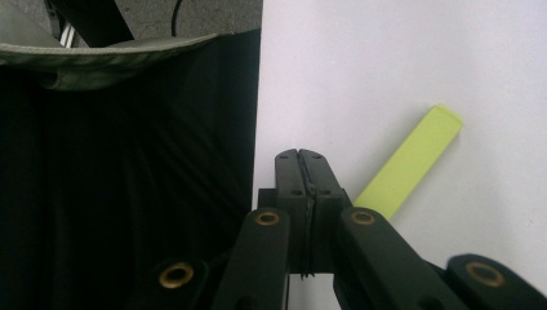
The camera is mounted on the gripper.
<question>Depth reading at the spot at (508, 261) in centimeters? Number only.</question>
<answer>10.0</answer>
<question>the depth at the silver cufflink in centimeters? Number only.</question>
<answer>Silver cufflink not visible.</answer>
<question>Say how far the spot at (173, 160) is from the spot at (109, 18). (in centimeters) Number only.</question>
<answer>23.5</answer>
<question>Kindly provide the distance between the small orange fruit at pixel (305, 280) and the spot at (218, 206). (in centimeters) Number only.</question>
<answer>No small orange fruit in view.</answer>
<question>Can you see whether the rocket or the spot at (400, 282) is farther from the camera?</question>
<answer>No rocket in view.</answer>
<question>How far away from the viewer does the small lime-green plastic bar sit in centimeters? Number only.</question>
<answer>10.6</answer>
